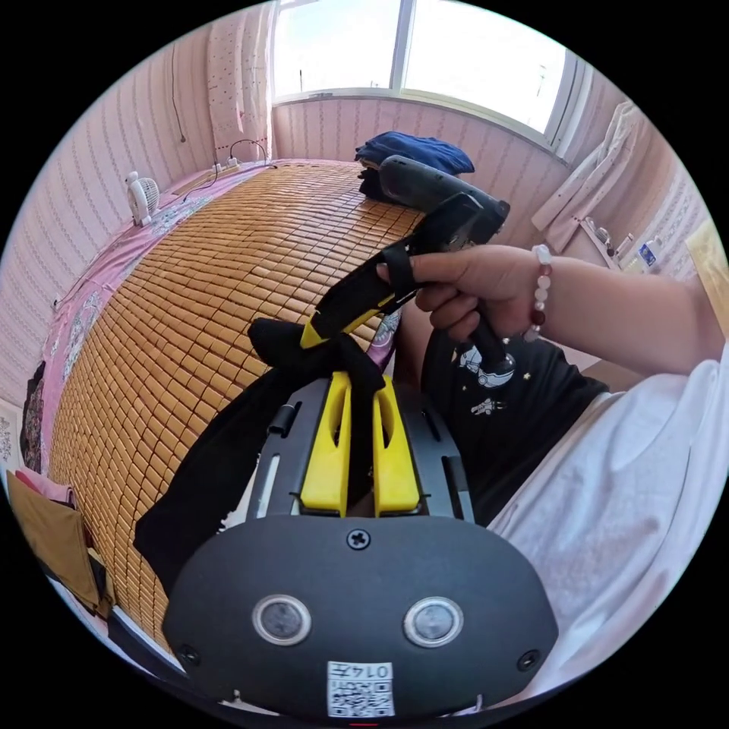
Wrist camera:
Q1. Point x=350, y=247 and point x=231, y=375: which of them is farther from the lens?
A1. Point x=350, y=247 is more distant.

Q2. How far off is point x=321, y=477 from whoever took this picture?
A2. 0.067 meters or so.

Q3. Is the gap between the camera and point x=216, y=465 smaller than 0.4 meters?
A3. Yes

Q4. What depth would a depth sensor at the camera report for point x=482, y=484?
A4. About 0.185 meters.

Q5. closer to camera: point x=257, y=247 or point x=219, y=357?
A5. Point x=219, y=357 is closer to the camera.

